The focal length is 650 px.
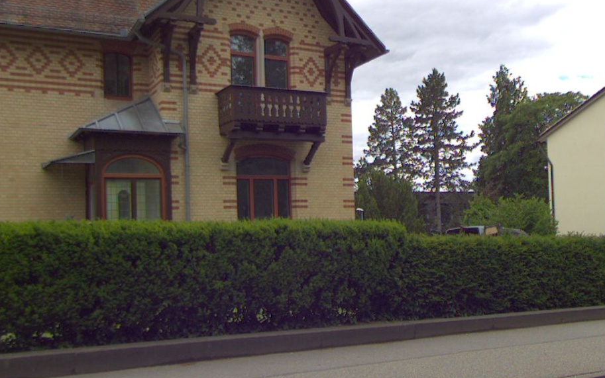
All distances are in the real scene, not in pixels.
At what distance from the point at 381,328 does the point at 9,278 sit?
189 inches

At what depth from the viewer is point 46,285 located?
7.55 metres

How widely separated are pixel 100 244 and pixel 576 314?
7.69 meters

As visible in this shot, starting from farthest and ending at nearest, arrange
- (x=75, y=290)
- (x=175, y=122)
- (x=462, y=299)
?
1. (x=175, y=122)
2. (x=462, y=299)
3. (x=75, y=290)

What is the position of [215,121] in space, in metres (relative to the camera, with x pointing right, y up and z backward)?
(-2.36, 1.76, -18.00)

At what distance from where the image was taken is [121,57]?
22.0 m

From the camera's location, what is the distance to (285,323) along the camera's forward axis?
8.71 meters

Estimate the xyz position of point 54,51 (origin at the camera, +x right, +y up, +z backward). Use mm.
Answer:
(-6411, 3402, -17537)

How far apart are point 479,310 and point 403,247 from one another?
1541 millimetres

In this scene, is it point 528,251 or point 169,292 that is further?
point 528,251

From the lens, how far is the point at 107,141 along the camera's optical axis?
16.6m

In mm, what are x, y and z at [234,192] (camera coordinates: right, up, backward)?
(-1898, -112, -18464)

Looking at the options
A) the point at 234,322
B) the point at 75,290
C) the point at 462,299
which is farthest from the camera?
the point at 462,299

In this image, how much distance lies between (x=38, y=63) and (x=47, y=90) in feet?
2.20

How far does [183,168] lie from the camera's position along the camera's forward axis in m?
17.4

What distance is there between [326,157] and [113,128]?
243 inches

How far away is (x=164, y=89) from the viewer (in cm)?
1743

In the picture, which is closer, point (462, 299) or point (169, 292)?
point (169, 292)

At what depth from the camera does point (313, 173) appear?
19.3m

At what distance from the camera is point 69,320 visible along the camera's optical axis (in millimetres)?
7801

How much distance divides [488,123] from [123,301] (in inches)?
2894

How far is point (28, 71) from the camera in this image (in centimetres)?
1724
